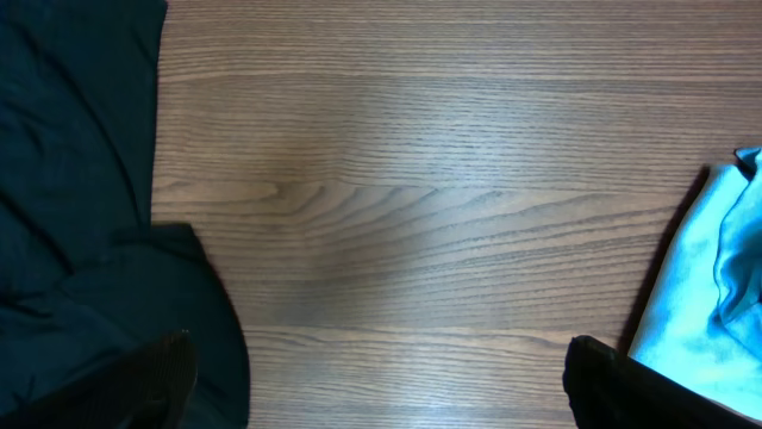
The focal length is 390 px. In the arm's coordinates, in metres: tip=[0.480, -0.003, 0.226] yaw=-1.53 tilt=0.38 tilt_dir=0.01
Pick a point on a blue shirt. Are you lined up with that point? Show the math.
Blue shirt: pixel (714, 299)
Where the gripper would land: (378, 234)
Error right in the image ≈ 0.278 m
Error up in the image ≈ -0.049 m
Image right, in the arm's axes = (cos(yaw), sin(yaw)) = (cos(-1.53), sin(-1.53)) = (0.041, -0.999)
Image up, in the arm's axes = (-sin(yaw), cos(yaw)) = (0.999, 0.041)
Move = error right × image right + error up × image up = 0.278 × (0.041, -0.999) + (-0.049) × (0.999, 0.041) = (-0.038, -0.280) m
New position = tip + move = (0.480, -0.003) + (-0.038, -0.280) = (0.442, -0.283) m
Distance to move = √((-0.038)² + (-0.280)²) = 0.283 m
Lined up (within 0.02 m)? 0.283 ≥ 0.02, so no
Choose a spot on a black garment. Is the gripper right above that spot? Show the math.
Black garment: pixel (72, 179)
Where the gripper would land: (378, 234)
Error right in the image ≈ -0.248 m
Error up in the image ≈ 0.044 m
Image right, in the arm's axes = (cos(yaw), sin(yaw)) = (cos(-1.53), sin(-1.53)) = (0.041, -0.999)
Image up, in the arm's axes = (-sin(yaw), cos(yaw)) = (0.999, 0.041)
Move = error right × image right + error up × image up = -0.248 × (0.041, -0.999) + 0.044 × (0.999, 0.041) = (0.034, 0.250) m
New position = tip + move = (0.480, -0.003) + (0.034, 0.250) = (0.514, 0.247) m
Distance to move = √(0.034² + 0.250²) = 0.252 m
Lined up (within 0.02 m)? 0.252 ≥ 0.02, so no
